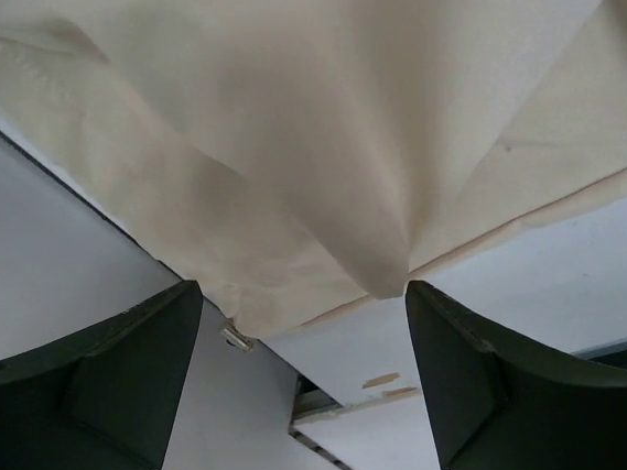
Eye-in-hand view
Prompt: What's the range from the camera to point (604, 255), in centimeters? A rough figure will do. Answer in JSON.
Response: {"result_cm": 21}

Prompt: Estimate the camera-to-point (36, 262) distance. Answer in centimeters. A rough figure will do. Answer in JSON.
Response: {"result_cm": 25}

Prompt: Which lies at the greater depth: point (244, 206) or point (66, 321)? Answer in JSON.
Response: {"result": "point (66, 321)"}

